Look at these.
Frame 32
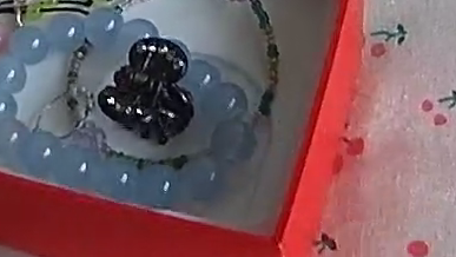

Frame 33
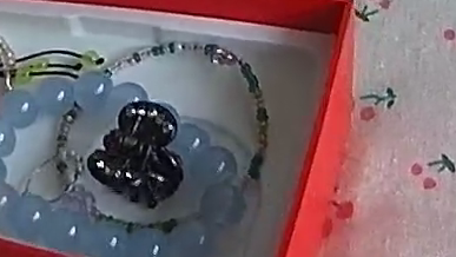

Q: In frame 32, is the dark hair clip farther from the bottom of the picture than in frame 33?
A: yes
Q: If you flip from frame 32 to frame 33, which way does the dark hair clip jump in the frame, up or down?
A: down
